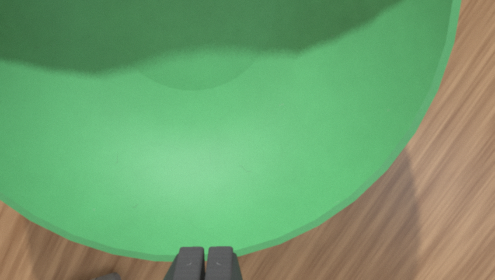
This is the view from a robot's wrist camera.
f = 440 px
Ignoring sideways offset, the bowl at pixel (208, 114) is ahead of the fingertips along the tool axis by 11 cm.
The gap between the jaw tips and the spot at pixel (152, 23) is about 13 cm.
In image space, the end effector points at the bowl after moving up.
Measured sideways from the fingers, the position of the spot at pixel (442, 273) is 12 cm to the right.
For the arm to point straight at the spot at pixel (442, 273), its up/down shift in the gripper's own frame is 9 cm down.
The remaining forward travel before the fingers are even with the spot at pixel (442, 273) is 11 cm.
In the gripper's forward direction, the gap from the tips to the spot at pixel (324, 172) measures 7 cm.
